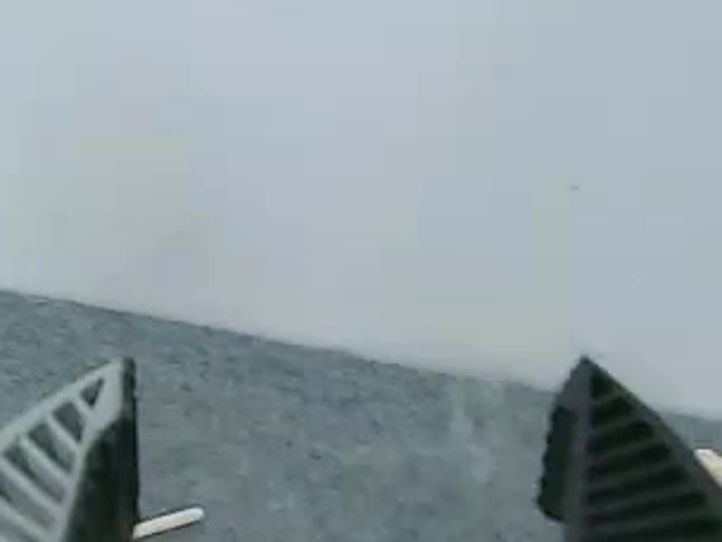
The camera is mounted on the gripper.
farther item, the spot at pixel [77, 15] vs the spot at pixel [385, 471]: The spot at pixel [385, 471]
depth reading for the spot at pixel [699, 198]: 56.2 cm
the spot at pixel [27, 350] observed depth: 49.5 cm
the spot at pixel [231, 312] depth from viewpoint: 55.8 cm
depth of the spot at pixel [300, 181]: 51.6 cm
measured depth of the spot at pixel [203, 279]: 54.2 cm
